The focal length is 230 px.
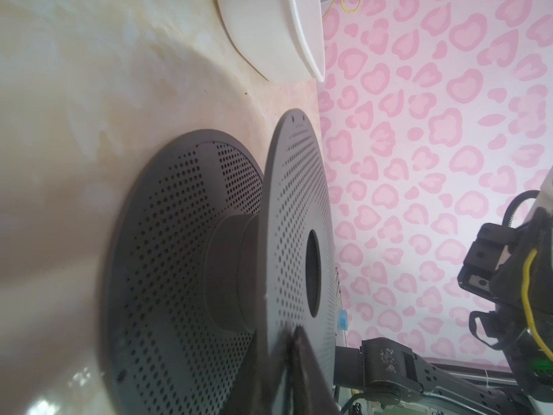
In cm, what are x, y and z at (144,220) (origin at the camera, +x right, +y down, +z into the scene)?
(-6.1, 0.6, 10.8)

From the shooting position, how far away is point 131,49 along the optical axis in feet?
0.38

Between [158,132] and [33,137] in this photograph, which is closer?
[33,137]

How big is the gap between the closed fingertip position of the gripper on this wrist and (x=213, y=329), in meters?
0.06

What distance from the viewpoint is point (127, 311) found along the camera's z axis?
0.10 m

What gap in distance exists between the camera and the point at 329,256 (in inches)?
7.92

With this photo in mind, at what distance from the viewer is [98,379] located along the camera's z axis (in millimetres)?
92

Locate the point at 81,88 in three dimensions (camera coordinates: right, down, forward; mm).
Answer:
(-79, -45, 94)

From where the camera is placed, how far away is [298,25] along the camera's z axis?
0.17m

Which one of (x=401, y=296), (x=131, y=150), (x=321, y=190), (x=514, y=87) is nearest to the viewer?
(x=131, y=150)

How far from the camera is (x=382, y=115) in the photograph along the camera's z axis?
635 millimetres

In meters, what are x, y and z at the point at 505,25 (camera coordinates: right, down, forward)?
(0.514, -0.382, 0.520)

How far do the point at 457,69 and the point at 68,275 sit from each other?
0.78 m

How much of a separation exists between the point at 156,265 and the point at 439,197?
2.371 feet

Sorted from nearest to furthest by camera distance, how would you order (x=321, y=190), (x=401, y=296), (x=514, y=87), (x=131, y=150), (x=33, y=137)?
1. (x=33, y=137)
2. (x=131, y=150)
3. (x=321, y=190)
4. (x=514, y=87)
5. (x=401, y=296)

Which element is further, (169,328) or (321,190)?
(321,190)

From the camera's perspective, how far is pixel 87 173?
94 millimetres

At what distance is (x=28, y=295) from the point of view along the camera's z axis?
0.07m

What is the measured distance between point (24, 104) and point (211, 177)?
8.7 centimetres

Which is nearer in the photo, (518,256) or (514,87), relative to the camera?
(518,256)

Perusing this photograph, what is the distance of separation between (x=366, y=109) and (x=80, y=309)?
0.71m

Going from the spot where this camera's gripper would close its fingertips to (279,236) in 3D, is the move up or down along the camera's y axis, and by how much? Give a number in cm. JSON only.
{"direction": "up", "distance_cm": 4.1}

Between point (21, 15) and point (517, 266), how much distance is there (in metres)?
0.32

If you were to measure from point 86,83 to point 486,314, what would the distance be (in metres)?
0.40

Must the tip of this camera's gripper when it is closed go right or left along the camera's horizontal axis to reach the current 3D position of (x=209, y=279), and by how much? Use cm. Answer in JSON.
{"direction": "left", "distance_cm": 4.0}

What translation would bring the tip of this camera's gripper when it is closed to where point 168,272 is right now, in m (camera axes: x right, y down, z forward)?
(-0.053, -0.021, 0.022)

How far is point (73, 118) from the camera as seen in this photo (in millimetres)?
91
